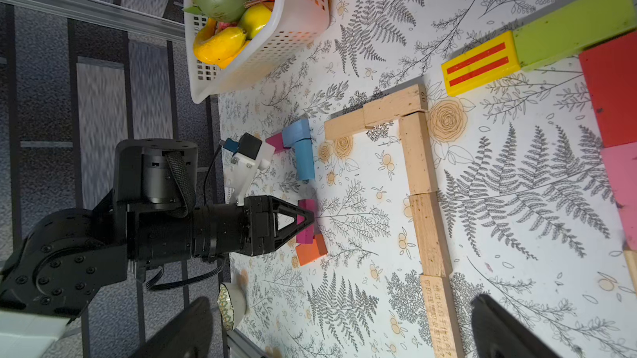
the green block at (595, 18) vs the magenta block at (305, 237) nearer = The green block.
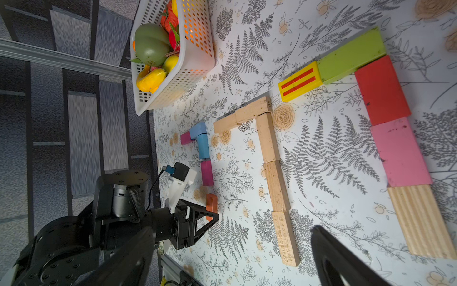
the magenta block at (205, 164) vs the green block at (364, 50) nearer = The green block.
